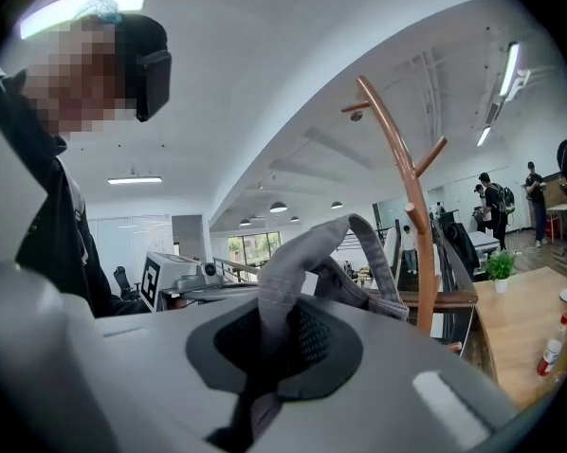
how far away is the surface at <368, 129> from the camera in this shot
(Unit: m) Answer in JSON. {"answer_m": 2.81}
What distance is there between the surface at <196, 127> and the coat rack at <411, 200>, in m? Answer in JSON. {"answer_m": 3.57}
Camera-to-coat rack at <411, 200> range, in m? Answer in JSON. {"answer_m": 0.22}
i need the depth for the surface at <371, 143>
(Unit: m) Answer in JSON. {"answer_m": 3.41}
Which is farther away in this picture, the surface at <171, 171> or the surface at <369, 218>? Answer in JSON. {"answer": "surface at <369, 218>"}
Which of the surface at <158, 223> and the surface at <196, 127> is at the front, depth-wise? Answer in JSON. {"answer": "surface at <196, 127>"}
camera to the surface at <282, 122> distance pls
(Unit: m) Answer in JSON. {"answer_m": 0.96}
